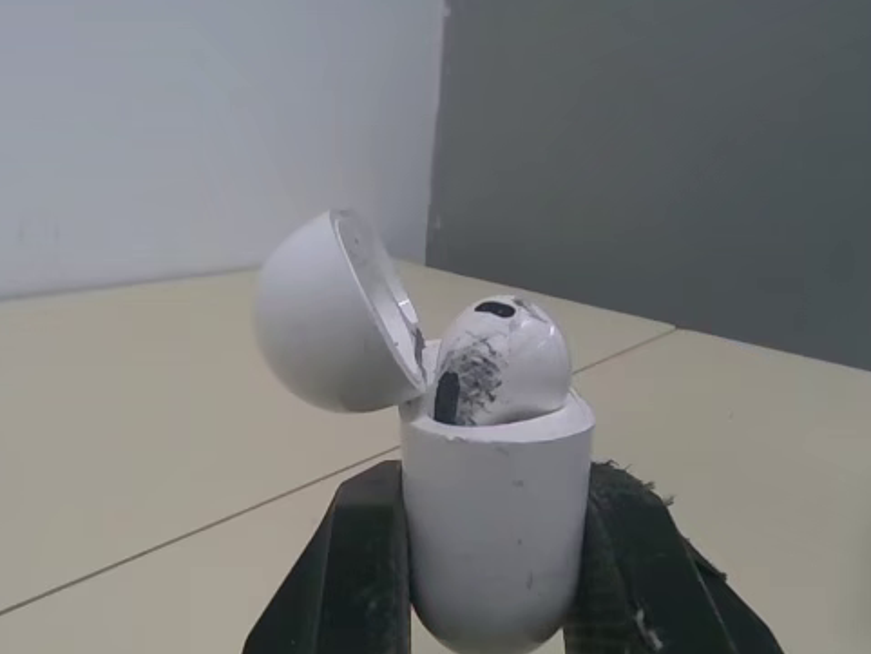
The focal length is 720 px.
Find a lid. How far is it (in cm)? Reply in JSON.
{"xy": [335, 321], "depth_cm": 6.9}
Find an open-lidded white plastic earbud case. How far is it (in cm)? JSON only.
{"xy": [497, 493], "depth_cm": 7.0}
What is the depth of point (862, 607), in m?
0.26
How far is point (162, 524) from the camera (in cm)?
28.2
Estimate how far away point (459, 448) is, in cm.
6.9
